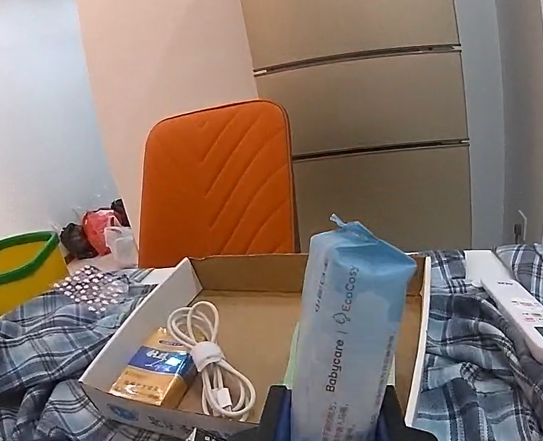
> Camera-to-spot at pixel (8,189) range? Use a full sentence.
The depth at the spot at pixel (8,189) is 2.515 metres.
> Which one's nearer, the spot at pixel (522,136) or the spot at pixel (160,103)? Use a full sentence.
In this photo, of the spot at pixel (522,136) and the spot at pixel (160,103), the one closer to the camera is the spot at pixel (522,136).
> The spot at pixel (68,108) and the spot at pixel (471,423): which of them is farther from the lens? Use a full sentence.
Of the spot at pixel (68,108) and the spot at pixel (471,423), the one sitting further away is the spot at pixel (68,108).
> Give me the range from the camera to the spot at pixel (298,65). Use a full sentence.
The range from the camera to the spot at pixel (298,65) is 0.977 metres.
